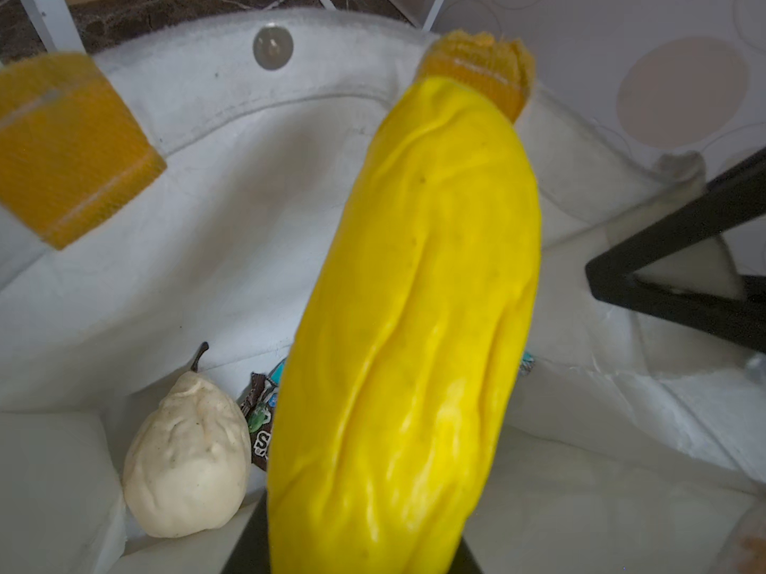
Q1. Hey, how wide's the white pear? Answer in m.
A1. To fit around the white pear, the fingers should spread 0.071 meters.

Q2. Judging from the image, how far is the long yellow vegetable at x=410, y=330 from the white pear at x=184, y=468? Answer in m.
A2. The Euclidean distance from the long yellow vegetable to the white pear measures 0.183 meters.

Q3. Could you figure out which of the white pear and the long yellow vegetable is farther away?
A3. Comparing the white pear with the long yellow vegetable, the object at greater depth is the white pear.

